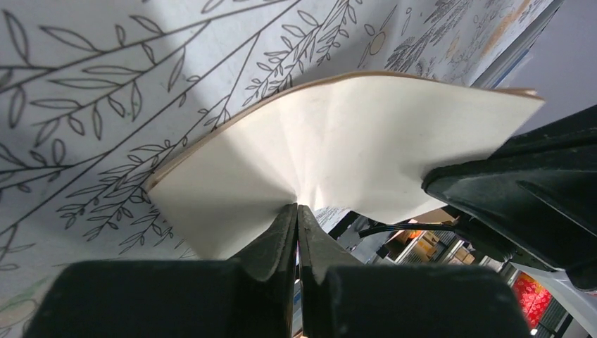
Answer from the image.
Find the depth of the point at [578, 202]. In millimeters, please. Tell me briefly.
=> 121 mm from the camera.
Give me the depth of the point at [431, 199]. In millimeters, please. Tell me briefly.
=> 141 mm or so.
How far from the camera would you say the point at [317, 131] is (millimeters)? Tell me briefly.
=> About 109 mm.
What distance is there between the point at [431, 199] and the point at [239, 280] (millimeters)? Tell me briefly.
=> Estimated: 126 mm.
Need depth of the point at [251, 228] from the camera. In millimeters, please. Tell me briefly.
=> 123 mm.
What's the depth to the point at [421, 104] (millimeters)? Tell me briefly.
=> 102 mm from the camera.
